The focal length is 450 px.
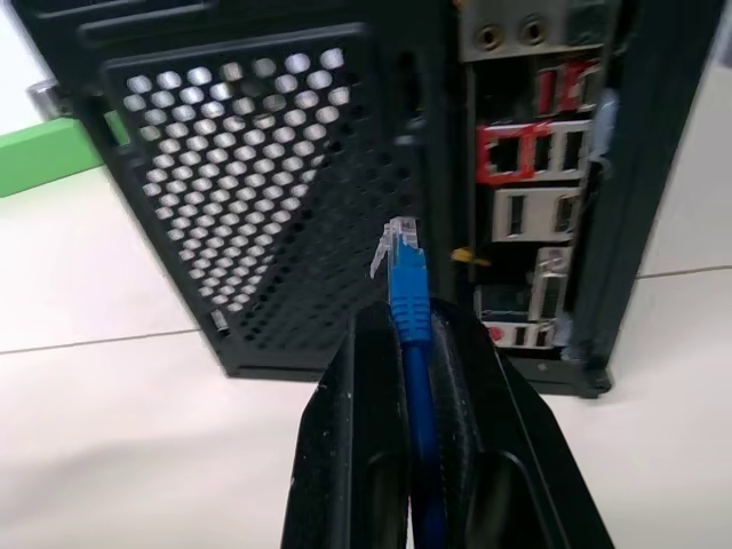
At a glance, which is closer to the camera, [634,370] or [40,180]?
[634,370]

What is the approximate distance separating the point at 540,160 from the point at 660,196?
0.04 metres

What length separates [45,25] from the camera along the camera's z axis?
0.437 feet

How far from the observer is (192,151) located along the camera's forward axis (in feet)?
0.51

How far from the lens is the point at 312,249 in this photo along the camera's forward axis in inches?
6.98

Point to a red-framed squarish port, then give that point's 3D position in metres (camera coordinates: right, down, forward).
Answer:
(502, 154), at (0.045, -0.038, 0.142)

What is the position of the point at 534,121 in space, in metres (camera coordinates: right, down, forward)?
(0.052, -0.045, 0.133)

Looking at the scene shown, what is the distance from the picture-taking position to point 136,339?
0.922 feet

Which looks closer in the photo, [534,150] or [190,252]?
[534,150]

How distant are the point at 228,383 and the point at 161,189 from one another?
12.0cm

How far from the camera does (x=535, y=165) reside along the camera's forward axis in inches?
5.60

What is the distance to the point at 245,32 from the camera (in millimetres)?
126

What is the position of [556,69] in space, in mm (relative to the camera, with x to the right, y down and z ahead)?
(54, -56, 123)

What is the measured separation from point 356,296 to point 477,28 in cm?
10.9

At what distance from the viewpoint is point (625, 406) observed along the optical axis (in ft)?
0.65

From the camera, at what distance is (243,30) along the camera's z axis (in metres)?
0.13

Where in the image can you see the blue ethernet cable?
(411, 300)

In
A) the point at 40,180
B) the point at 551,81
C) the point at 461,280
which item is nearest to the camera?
the point at 551,81

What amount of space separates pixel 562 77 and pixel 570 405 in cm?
14.4
